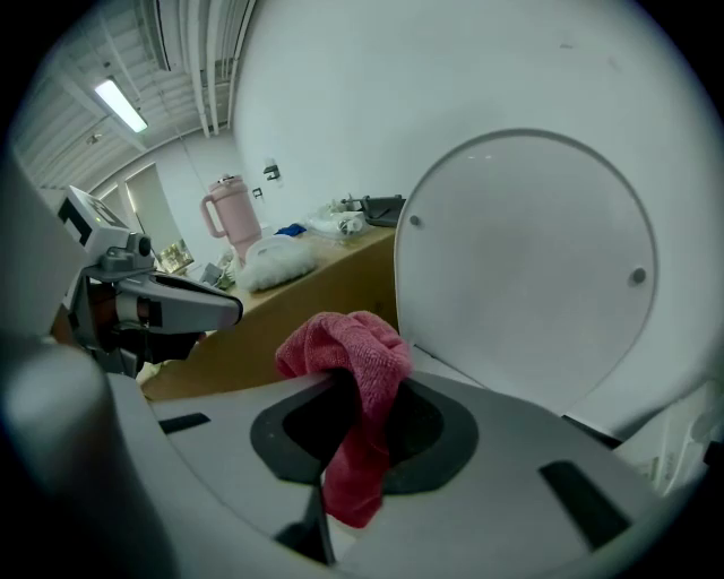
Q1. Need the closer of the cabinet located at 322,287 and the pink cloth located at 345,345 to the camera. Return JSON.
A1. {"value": "pink cloth"}

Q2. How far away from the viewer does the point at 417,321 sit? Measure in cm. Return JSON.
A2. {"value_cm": 33.8}

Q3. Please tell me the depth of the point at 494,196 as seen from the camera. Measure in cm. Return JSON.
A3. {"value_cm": 14.7}

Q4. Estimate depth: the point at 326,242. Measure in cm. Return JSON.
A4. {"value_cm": 50.3}

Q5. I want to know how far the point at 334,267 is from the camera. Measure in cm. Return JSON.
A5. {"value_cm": 35.1}

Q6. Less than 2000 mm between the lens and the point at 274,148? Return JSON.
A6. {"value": true}

